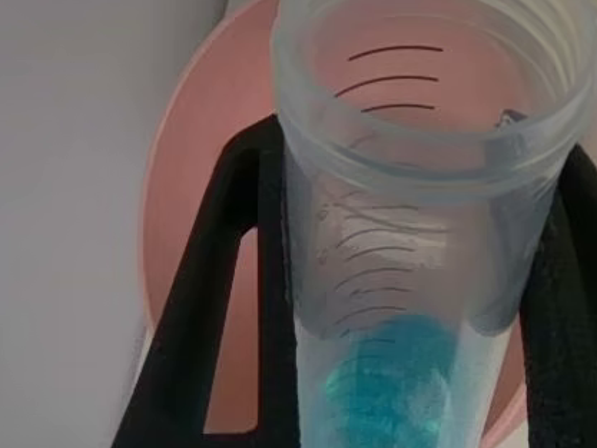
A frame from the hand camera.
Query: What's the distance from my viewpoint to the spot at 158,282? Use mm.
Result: 300
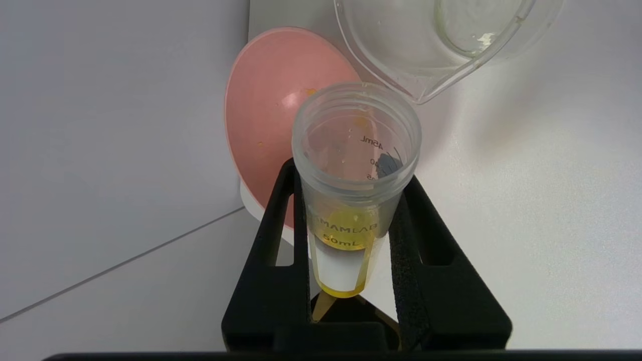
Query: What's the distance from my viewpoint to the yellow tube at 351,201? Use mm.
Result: 94
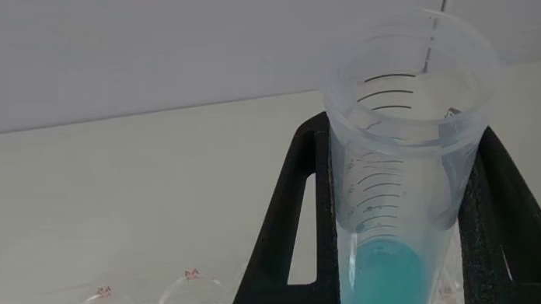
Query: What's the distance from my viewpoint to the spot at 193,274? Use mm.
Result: 318
